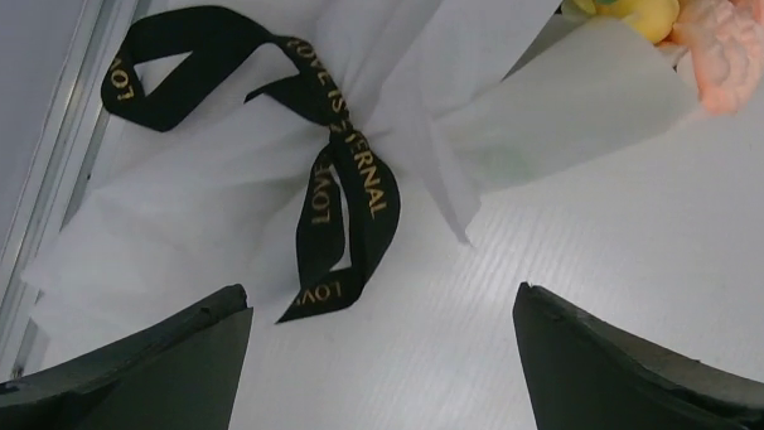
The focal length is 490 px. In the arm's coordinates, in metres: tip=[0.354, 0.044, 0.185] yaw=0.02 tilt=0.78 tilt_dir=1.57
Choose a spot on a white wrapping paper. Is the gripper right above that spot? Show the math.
White wrapping paper: at (433, 14)
Spot straight below the gripper: (376, 247)
Error right in the picture ≈ 0.027 m
Error up in the picture ≈ 0.113 m
Picture right, in the arm's axes = (cos(yaw), sin(yaw)) = (cos(0.02), sin(0.02)) = (1.000, 0.020)
Picture up, in the arm's axes = (-sin(yaw), cos(yaw)) = (-0.020, 1.000)
Move = error right · picture right + error up · picture up = 0.027 · (1.000, 0.020) + 0.113 · (-0.020, 1.000) = (0.025, 0.114) m
Target = tip + move = (0.354, 0.044) + (0.025, 0.114) = (0.379, 0.158) m
Length of the move = √(0.025² + 0.114²) = 0.117 m
Lined up (within 0.02 m)? 0.117 ≥ 0.02, so no
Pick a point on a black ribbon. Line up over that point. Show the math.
Black ribbon: at (221, 37)
Spot straight below the gripper: (376, 247)
Error right in the picture ≈ -0.094 m
Error up in the picture ≈ 0.125 m
Picture right, in the arm's axes = (cos(yaw), sin(yaw)) = (cos(0.02), sin(0.02)) = (1.000, 0.020)
Picture up, in the arm's axes = (-sin(yaw), cos(yaw)) = (-0.020, 1.000)
Move = error right · picture right + error up · picture up = -0.094 · (1.000, 0.020) + 0.125 · (-0.020, 1.000) = (-0.097, 0.123) m
Target = tip + move = (0.354, 0.044) + (-0.097, 0.123) = (0.257, 0.167) m
Length of the move = √((-0.097)² + 0.123²) = 0.157 m
Lined up to begin with (within 0.02 m)? 0.157 ≥ 0.02, so no
